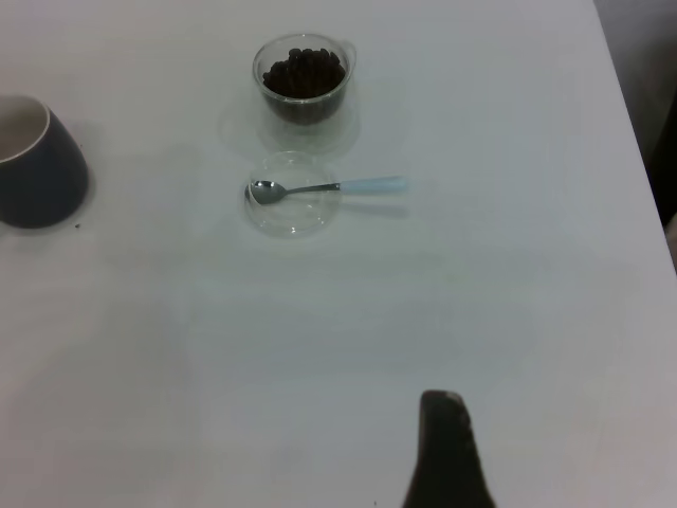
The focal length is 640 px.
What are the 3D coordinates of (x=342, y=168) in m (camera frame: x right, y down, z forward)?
(0.009, -0.085, 0.596)

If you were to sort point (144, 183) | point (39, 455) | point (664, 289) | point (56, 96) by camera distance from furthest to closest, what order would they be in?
point (56, 96) → point (144, 183) → point (664, 289) → point (39, 455)

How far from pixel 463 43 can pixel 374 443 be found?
1.415 ft

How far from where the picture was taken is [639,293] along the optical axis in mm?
523

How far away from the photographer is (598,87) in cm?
64.2

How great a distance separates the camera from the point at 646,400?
47.7 centimetres

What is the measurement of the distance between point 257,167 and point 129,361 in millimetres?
210

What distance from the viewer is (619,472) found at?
1.480 feet

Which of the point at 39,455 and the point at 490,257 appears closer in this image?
the point at 39,455

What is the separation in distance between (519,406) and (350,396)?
0.125 meters

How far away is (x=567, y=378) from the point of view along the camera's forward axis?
0.487 metres

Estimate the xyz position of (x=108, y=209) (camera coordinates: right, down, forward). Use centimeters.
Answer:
(-20.0, -4.5, 57.6)

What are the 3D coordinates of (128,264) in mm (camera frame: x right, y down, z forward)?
(-173, 4, 546)

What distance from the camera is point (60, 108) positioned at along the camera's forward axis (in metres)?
0.641

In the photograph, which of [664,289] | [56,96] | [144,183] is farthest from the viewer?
[56,96]

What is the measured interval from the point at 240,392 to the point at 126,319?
0.115 m

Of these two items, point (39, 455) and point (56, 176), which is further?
point (56, 176)

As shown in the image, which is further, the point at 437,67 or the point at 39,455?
the point at 437,67

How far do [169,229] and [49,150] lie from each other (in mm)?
113

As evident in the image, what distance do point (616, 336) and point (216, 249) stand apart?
1.085 ft

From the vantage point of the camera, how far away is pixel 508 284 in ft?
1.737

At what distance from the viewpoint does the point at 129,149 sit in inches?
24.10

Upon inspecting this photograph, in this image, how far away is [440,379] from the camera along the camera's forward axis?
1.602ft
